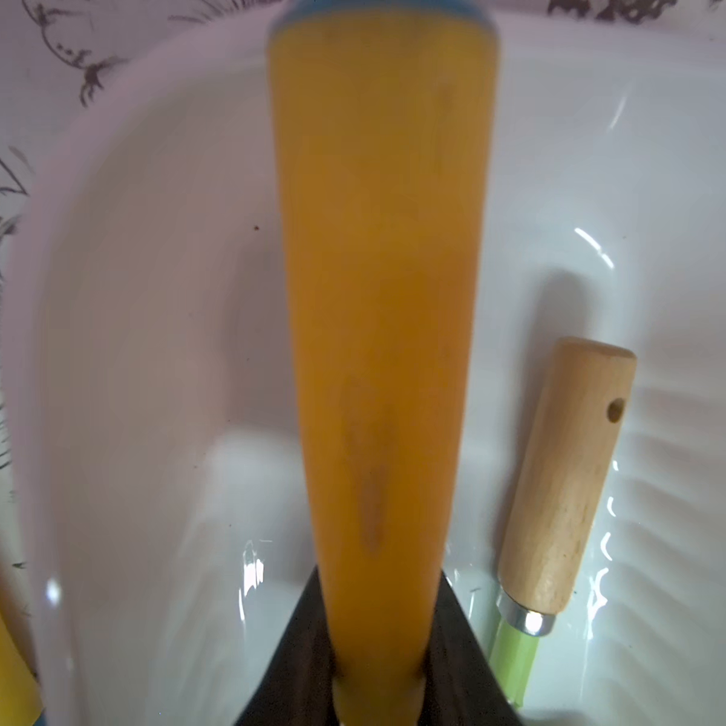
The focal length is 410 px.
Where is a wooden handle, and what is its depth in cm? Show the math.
Position in the image: (582, 406)
Edges: (525, 607), (600, 343)
Apparent size = √((600 - 525)² + (607 - 343)²) = 274 px
Actual size ≈ 7.7 cm
Depth = focal length × actual size / apparent size = 410 × 7.7 / 274 = 11.5 cm
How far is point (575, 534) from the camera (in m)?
0.12
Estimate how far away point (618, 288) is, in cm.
12.8
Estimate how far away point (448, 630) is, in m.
0.07
